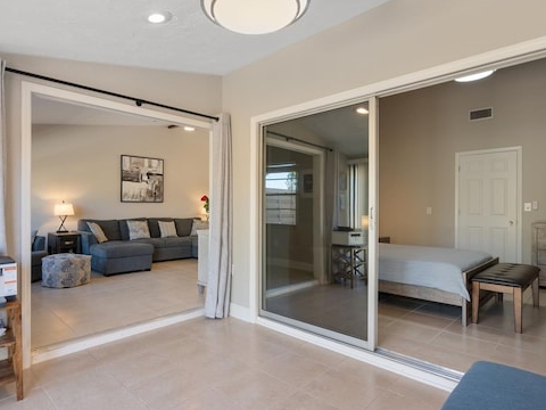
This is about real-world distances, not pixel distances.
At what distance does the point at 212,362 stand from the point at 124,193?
578 cm

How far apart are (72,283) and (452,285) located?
490cm

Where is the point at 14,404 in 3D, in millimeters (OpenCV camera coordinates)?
(-1592, 1229, 1862)

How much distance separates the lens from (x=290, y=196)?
3.41m

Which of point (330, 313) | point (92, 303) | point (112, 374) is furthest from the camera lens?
point (92, 303)

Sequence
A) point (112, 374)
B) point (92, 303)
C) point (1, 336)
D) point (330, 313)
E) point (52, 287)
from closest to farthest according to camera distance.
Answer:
point (1, 336) → point (112, 374) → point (330, 313) → point (92, 303) → point (52, 287)

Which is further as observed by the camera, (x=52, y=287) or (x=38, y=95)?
(x=52, y=287)

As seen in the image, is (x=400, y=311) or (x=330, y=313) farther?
(x=400, y=311)

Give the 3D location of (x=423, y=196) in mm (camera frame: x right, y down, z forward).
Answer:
(2592, -140, 6070)

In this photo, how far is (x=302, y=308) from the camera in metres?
3.28

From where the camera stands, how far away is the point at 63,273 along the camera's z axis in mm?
4541

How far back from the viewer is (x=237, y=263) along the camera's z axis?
3607 millimetres

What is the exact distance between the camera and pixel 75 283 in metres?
4.65

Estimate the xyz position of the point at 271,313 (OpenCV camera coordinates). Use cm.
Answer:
(-3, 112, 340)

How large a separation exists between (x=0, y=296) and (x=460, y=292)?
390 cm

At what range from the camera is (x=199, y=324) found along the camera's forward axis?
3.37 m

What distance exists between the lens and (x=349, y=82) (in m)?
2.77

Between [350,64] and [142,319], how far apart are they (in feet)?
10.2

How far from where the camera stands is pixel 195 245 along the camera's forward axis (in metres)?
7.36

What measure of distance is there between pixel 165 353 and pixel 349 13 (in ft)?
10.1

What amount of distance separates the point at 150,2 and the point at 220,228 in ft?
7.03

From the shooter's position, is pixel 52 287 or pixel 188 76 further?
pixel 52 287

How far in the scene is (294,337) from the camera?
3111 millimetres
